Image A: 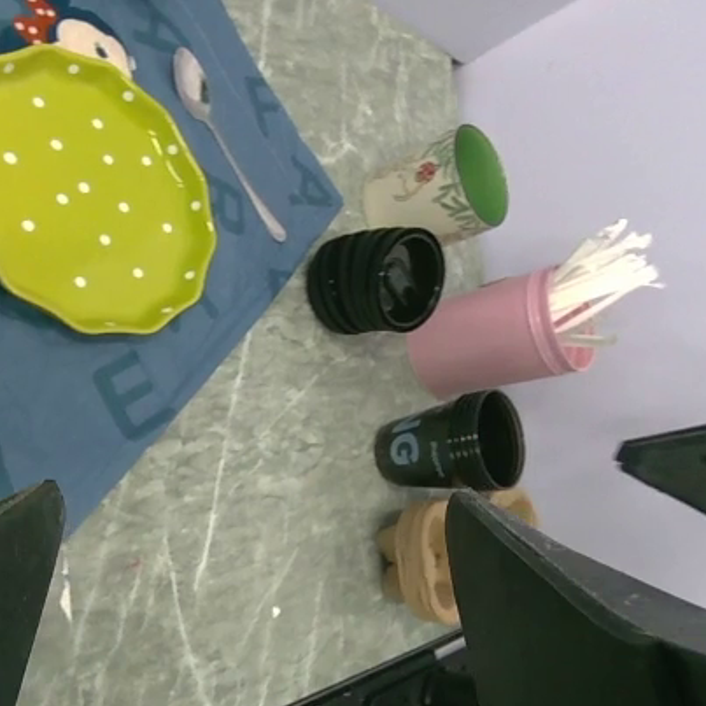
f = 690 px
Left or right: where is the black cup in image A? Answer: right
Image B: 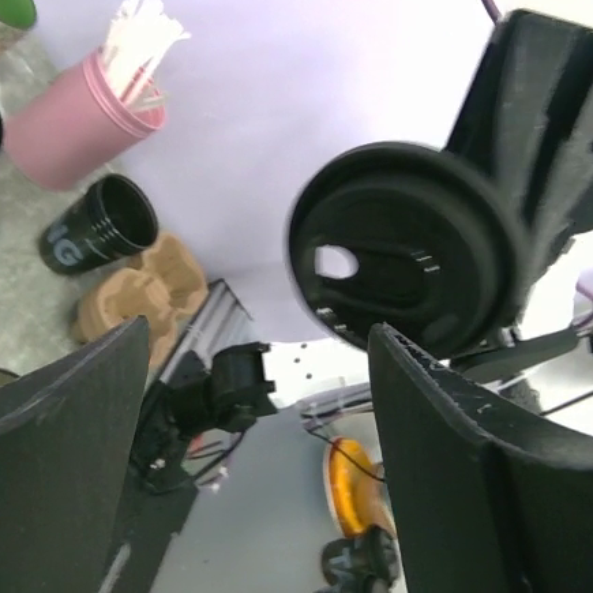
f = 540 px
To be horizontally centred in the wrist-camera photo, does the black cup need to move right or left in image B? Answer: right
